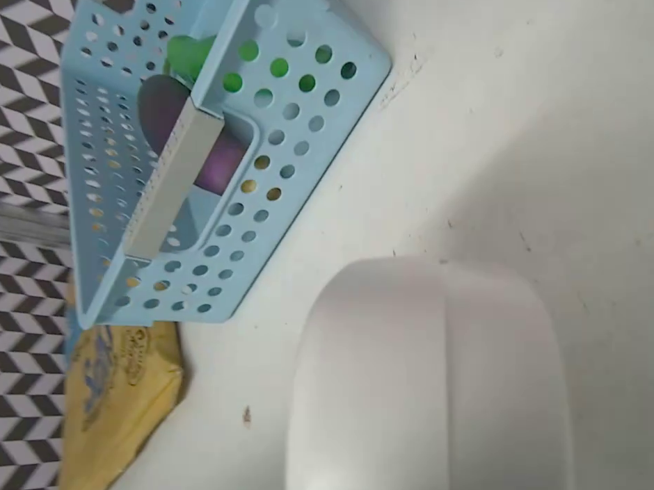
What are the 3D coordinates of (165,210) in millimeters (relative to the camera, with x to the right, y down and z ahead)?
(-81, -16, 250)

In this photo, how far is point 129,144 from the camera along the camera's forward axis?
42.2 centimetres

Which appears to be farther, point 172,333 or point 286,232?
point 172,333

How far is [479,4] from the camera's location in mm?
204

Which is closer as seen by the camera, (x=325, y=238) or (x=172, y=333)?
(x=325, y=238)

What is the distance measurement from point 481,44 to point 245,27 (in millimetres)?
100

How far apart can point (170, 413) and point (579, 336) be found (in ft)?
1.026

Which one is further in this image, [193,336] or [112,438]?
[112,438]

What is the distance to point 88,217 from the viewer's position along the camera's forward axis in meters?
0.344

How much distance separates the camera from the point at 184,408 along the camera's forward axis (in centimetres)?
35.0

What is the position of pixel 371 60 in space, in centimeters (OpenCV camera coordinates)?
(2.4, -8.5, 23.4)

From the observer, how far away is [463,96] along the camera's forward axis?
20.1 centimetres

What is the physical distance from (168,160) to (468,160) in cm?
14.1

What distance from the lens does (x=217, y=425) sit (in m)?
0.310

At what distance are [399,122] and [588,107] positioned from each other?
0.299 ft

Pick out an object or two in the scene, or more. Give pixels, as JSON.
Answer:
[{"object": "alarm", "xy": [433, 443]}]

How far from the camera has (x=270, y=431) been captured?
26.5 centimetres

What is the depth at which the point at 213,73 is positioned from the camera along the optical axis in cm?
21.1
